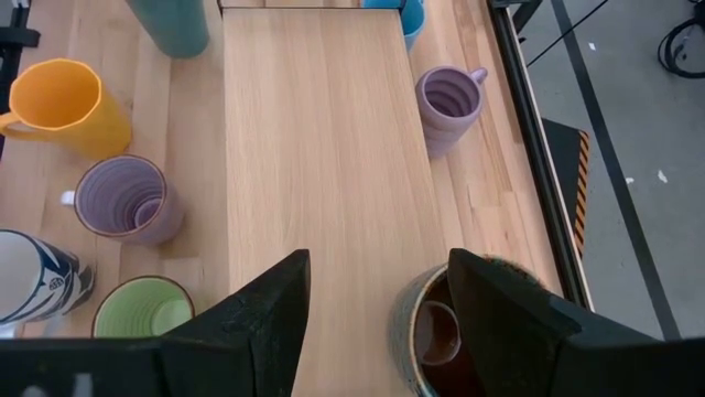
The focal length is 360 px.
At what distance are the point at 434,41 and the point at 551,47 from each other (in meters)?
1.436

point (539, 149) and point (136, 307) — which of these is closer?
point (136, 307)

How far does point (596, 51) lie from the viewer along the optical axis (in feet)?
5.870

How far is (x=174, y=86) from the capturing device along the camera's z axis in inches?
19.88

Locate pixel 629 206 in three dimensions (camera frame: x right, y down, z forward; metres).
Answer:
(1.215, 0.020, 1.546)

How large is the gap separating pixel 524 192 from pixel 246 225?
41.3cm

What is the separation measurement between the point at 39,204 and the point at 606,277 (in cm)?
175.7

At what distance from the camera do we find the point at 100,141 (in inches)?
16.67

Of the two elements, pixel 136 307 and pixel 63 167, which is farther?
pixel 63 167

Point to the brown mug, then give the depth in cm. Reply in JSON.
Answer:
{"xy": [442, 338], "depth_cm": 30.8}

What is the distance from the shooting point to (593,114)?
65.67 inches

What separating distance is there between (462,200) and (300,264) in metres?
0.454

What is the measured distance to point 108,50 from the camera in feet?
1.666

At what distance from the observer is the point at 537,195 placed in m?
0.531

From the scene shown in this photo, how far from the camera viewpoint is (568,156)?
1.554 metres

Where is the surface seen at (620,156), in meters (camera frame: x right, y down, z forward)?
(1.231, -0.209, 1.618)

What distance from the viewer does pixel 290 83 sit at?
0.364 m

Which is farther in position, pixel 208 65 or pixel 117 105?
pixel 208 65
